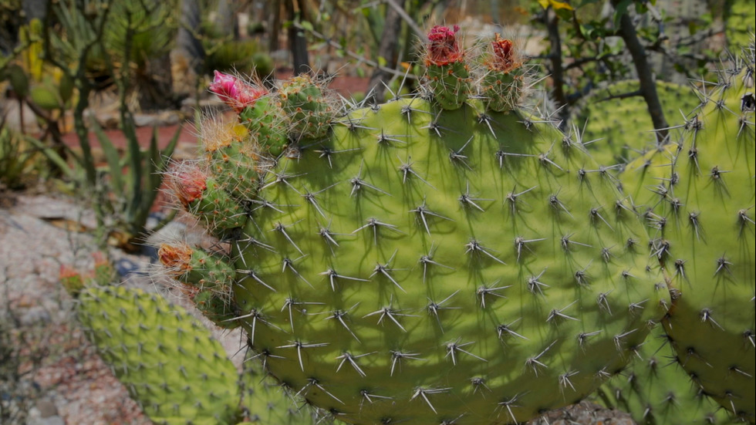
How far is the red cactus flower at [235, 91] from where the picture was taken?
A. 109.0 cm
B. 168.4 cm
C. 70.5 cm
C. 70.5 cm
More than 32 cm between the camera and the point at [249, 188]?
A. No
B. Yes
B. Yes
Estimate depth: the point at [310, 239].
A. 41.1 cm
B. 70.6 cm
B. 70.6 cm
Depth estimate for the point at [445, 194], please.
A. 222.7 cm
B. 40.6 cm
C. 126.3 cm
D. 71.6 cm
D. 71.6 cm
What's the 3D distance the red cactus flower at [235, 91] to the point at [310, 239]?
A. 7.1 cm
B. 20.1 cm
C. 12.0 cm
C. 12.0 cm
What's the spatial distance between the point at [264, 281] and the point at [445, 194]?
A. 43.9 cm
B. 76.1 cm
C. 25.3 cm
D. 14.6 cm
D. 14.6 cm
